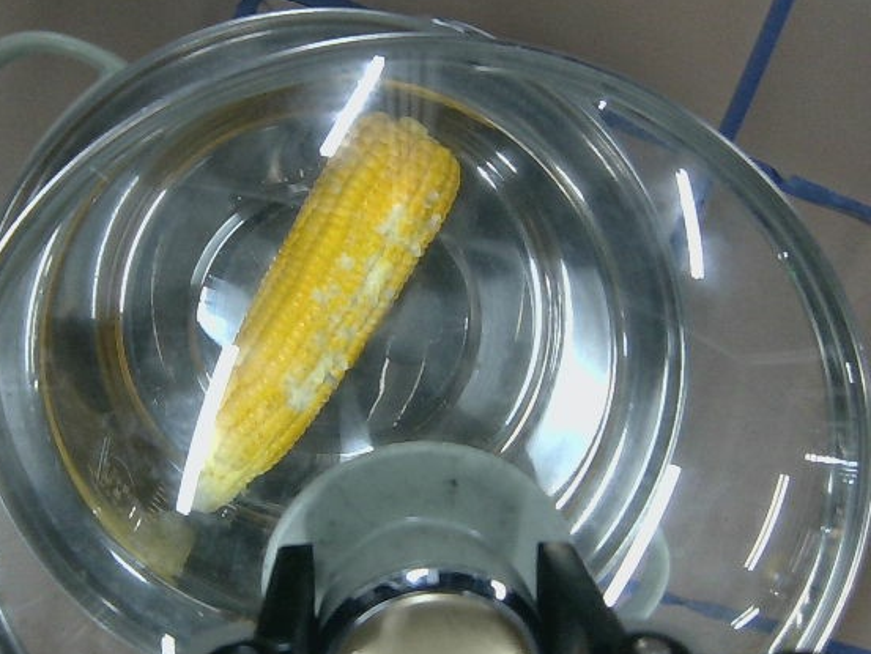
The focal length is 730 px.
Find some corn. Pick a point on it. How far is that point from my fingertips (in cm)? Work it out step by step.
Where the fingertips would meet: pixel (424, 583), depth ≈ 16.0 cm
Corn: pixel (378, 202), depth ≈ 25.5 cm
Ahead = object depth - fingertip depth = 25.5 - 16.0 = 9.5 cm
Right of the fingertips ≈ -0.9 cm
Down from the fingertips ≈ -9.9 cm
Total distance = sqrt(ahead^2 + right^2 + down^2) = sqrt(9.5^2 + (-0.9)^2 + (-9.9)^2) = 13.8 cm
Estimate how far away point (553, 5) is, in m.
0.35
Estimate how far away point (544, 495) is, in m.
0.15
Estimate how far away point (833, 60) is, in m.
0.36
